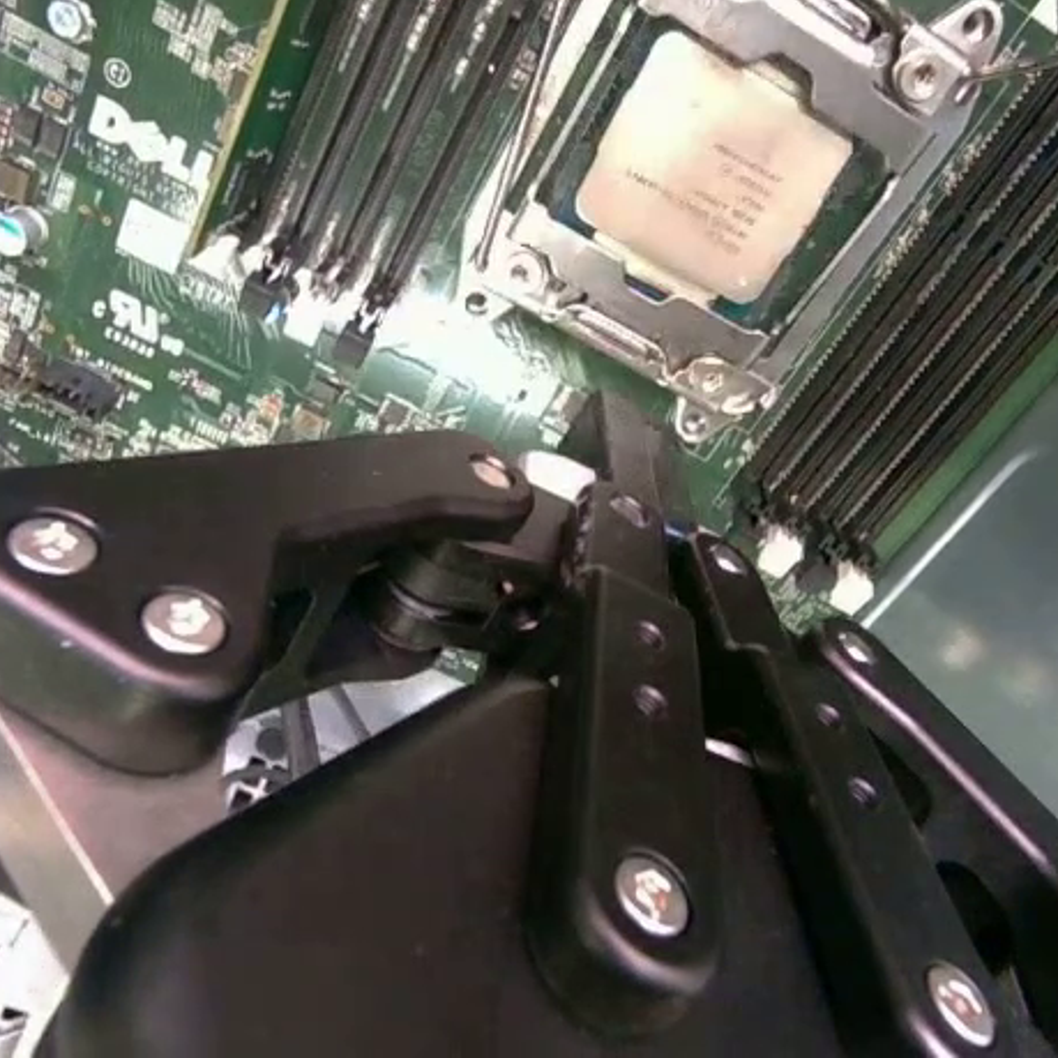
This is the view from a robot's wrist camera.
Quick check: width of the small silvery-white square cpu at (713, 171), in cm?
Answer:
4.4
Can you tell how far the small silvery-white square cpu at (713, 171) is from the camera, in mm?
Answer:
177
